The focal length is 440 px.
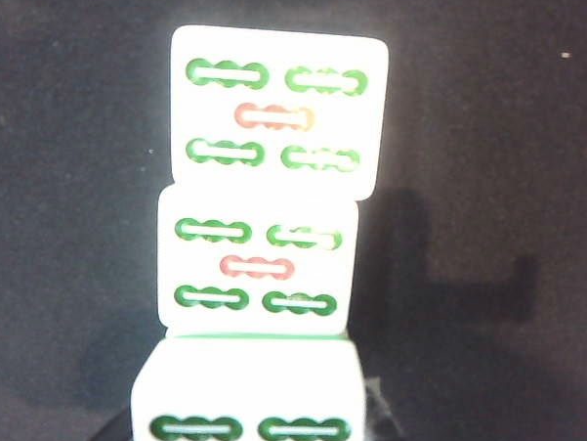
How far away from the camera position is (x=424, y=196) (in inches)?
4.65

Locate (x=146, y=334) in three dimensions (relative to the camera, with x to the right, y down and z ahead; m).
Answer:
(-0.042, 0.033, 0.128)

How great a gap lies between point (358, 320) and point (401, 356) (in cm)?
1.7

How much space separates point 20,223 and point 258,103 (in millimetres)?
77

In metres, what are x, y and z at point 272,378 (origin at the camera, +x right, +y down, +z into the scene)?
(-0.004, 0.030, 0.085)

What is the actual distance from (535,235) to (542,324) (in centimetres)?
2.6

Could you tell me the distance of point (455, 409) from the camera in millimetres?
131

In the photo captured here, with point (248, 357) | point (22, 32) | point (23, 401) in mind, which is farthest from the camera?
point (23, 401)

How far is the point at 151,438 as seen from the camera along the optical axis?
85 millimetres

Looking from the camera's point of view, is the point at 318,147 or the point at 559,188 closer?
the point at 318,147

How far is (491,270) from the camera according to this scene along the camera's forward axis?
12.2 cm

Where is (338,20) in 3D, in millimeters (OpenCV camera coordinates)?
(11, -49, 110)

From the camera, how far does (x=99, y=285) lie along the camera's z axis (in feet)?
0.410

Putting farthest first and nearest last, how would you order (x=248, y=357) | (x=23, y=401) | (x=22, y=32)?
(x=23, y=401)
(x=22, y=32)
(x=248, y=357)

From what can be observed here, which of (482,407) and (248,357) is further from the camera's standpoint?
(482,407)

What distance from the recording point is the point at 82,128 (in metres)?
0.117

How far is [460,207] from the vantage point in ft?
0.389

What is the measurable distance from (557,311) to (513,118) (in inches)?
2.19

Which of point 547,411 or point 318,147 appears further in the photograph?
point 547,411

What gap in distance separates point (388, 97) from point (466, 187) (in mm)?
32

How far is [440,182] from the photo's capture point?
4.62 inches

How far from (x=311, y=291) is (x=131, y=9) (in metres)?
0.082

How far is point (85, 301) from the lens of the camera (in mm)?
126
